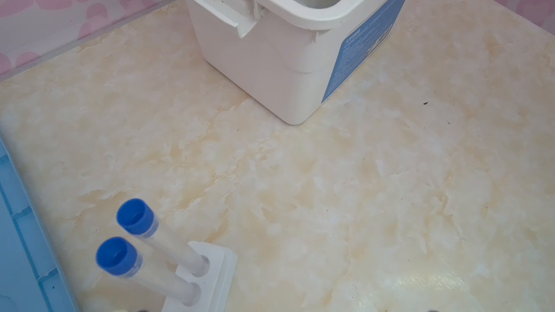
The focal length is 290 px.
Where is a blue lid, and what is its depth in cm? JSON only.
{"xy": [116, 255], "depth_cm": 14.0}
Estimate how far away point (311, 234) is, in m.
0.320
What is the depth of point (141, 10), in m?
0.493
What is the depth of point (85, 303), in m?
0.275
